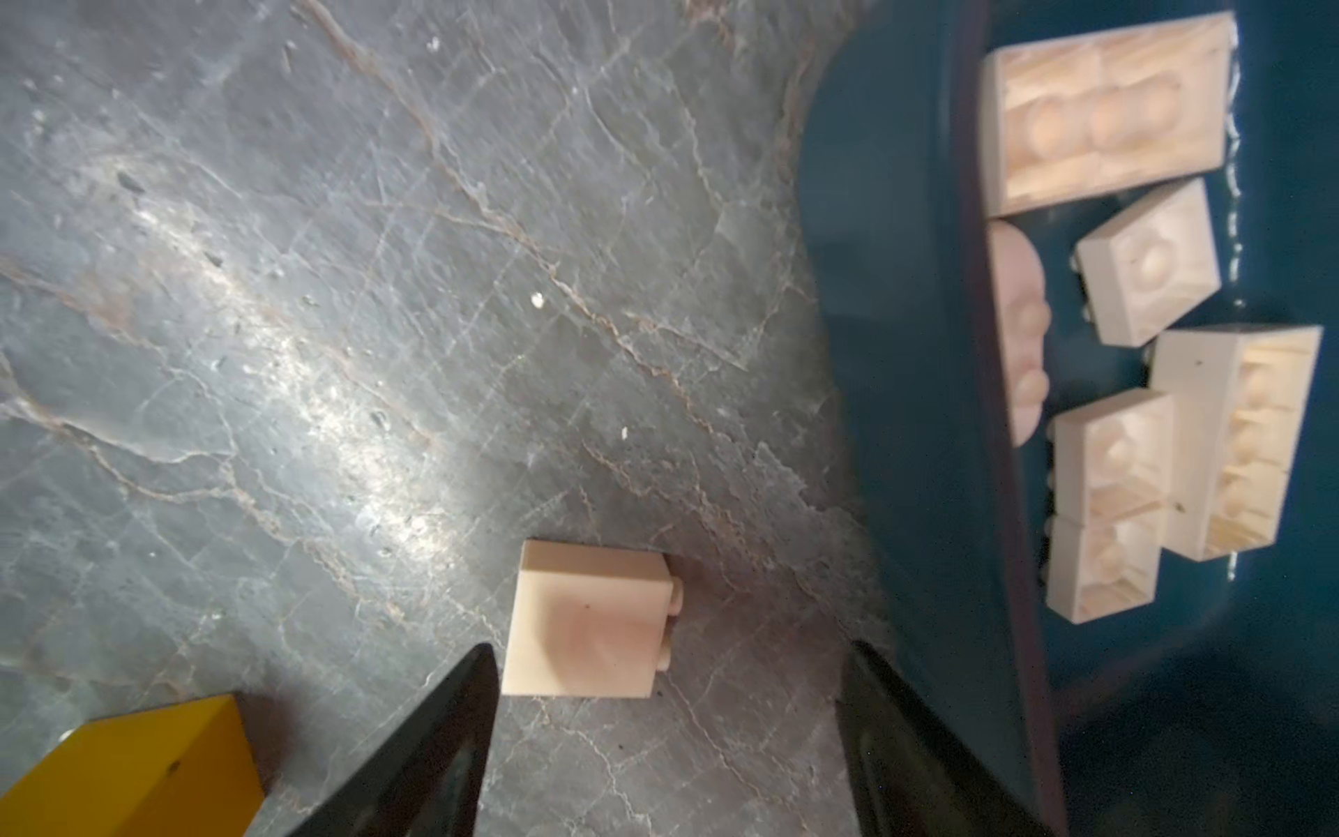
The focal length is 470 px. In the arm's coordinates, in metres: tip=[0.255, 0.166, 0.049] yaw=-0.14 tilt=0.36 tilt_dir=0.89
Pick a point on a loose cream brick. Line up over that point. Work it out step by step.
Loose cream brick: at (590, 619)
Spot straight below the gripper: (637, 603)
Gap right in the picture ≈ -0.012 m
Gap up in the picture ≈ -0.004 m
Picture right, in the arm's axes = (cos(yaw), sin(yaw)) = (cos(-0.14), sin(-0.14)) = (0.990, -0.140)
Picture up, in the arm's axes = (-sin(yaw), cos(yaw)) = (0.140, 0.990)
Move = gap right * picture right + gap up * picture up = -0.012 * (0.990, -0.140) + (-0.004) * (0.140, 0.990) = (-0.012, -0.002) m
Target = tip + move = (0.255, 0.166) + (-0.012, -0.002) = (0.243, 0.164) m
Distance to move = sqrt((-0.012)^2 + (-0.002)^2) = 0.012 m
Lined up already (within 0.02 m)? 0.012 < 0.02, so yes
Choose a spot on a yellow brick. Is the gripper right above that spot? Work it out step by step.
Yellow brick: at (138, 768)
Spot straight below the gripper: (637, 603)
Gap right in the picture ≈ -0.107 m
Gap up in the picture ≈ -0.022 m
Picture right, in the arm's axes = (cos(yaw), sin(yaw)) = (cos(-0.14), sin(-0.14)) = (0.990, -0.140)
Picture up, in the arm's axes = (-sin(yaw), cos(yaw)) = (0.140, 0.990)
Move = gap right * picture right + gap up * picture up = -0.107 * (0.990, -0.140) + (-0.022) * (0.140, 0.990) = (-0.109, -0.007) m
Target = tip + move = (0.255, 0.166) + (-0.109, -0.007) = (0.146, 0.159) m
Distance to move = sqrt((-0.109)^2 + (-0.007)^2) = 0.109 m
Lined up (within 0.02 m)? 0.109 >= 0.02, so no
